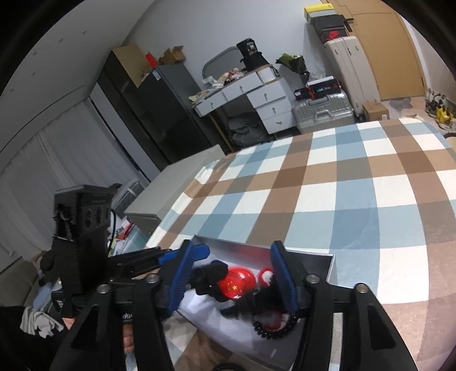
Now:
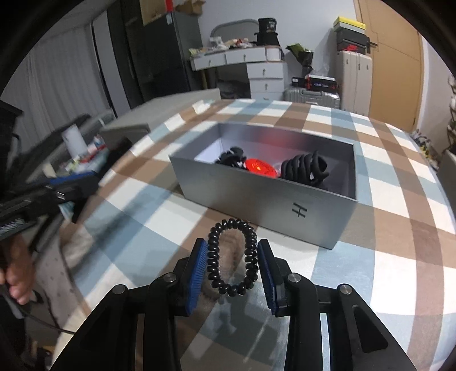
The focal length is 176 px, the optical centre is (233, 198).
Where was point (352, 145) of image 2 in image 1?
[331, 258]
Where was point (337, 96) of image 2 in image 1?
[343, 94]
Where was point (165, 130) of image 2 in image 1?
[174, 215]
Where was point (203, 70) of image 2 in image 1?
[209, 113]
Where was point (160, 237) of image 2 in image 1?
[171, 343]
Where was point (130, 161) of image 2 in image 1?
hidden
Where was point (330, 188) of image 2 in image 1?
hidden
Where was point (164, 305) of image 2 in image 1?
on the gripper
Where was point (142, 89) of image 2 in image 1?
[161, 147]
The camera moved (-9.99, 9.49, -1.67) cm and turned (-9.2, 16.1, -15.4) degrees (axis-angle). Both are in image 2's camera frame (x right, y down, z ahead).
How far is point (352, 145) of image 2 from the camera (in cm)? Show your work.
Match in image 1: (331, 258)
Lens distortion: too large to triangulate
Depth ≈ 15.0 cm
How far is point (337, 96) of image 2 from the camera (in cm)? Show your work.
Match in image 1: (343, 94)
Lens distortion: too large to triangulate
Depth ≈ 101.1 cm
